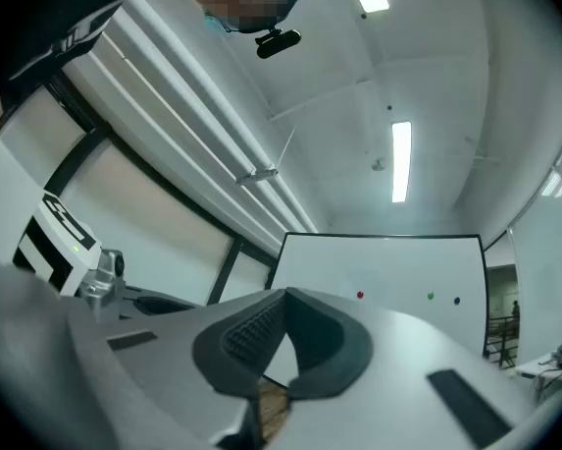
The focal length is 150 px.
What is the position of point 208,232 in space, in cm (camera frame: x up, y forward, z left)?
(-8.0, 142.2, 73.5)

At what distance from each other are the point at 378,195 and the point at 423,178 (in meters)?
0.856

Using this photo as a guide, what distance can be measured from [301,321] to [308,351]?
2.0cm

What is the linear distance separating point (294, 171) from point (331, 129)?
2.732 ft

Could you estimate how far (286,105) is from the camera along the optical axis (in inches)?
62.11

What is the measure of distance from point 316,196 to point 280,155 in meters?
1.323

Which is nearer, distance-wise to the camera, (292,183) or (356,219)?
(292,183)

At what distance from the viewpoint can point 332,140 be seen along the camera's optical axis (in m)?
1.865

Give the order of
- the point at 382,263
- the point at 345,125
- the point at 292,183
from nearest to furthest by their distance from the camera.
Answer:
the point at 382,263, the point at 345,125, the point at 292,183

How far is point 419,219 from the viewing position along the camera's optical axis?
2521 mm

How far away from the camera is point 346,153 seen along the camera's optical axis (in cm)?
196.1

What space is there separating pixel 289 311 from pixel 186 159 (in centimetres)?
124.2

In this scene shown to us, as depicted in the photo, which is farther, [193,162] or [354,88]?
[354,88]

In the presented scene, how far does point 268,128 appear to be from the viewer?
1717 mm

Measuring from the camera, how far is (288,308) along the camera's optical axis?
0.328ft

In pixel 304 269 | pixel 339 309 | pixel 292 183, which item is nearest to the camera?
pixel 339 309

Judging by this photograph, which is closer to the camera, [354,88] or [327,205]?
[354,88]

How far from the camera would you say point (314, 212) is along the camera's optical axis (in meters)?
2.918

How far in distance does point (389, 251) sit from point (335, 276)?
12.14 inches

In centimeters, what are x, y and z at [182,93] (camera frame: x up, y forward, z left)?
(71.1, 55.6, 55.5)

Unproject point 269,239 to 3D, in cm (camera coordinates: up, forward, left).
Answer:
(-17.2, 177.5, 14.2)

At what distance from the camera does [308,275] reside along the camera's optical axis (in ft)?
2.626

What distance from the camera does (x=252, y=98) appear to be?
56.79 inches
